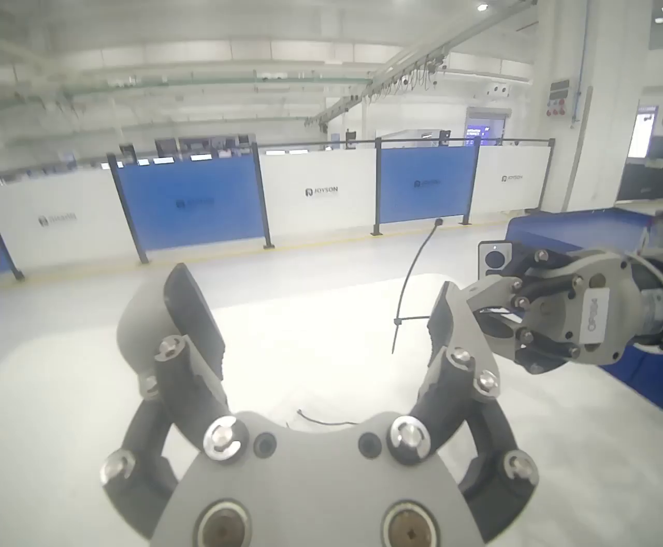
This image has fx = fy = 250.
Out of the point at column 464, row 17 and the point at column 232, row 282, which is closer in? the point at column 232, row 282
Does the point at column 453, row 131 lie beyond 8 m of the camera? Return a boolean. false
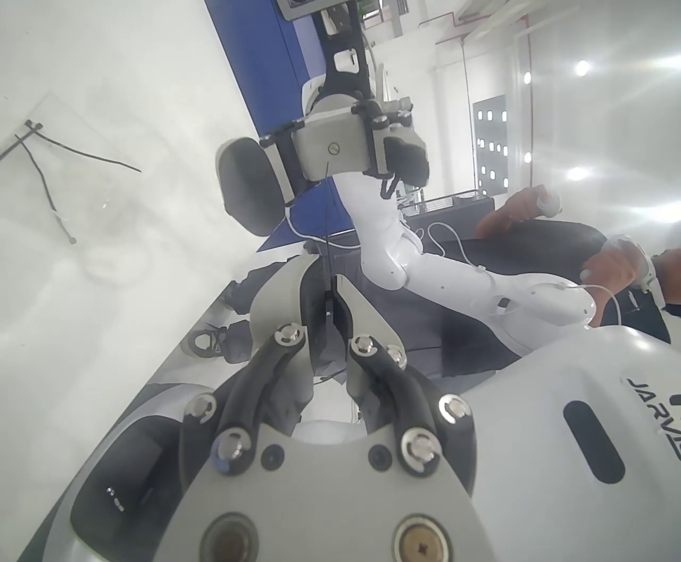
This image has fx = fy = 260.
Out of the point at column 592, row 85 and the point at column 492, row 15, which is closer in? the point at column 592, row 85
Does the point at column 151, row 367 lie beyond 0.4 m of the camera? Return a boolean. false
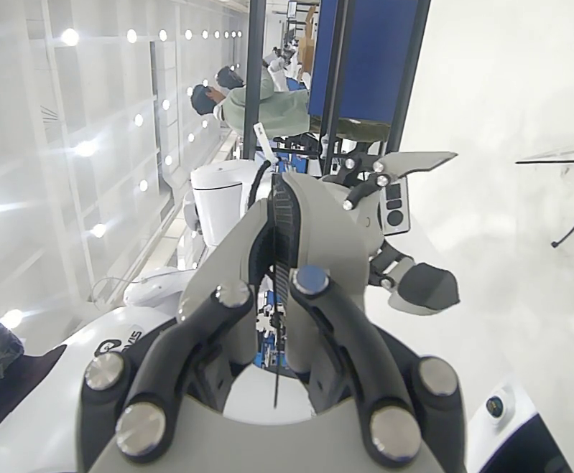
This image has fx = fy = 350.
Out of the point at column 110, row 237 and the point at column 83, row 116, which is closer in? the point at column 83, row 116
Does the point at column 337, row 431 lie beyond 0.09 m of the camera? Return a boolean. false
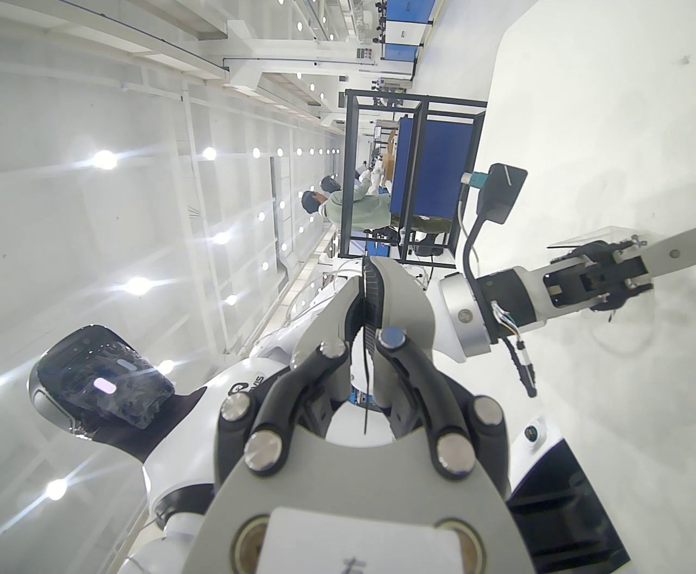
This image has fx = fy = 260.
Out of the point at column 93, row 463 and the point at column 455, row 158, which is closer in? the point at column 455, row 158
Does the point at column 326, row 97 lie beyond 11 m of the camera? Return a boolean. false
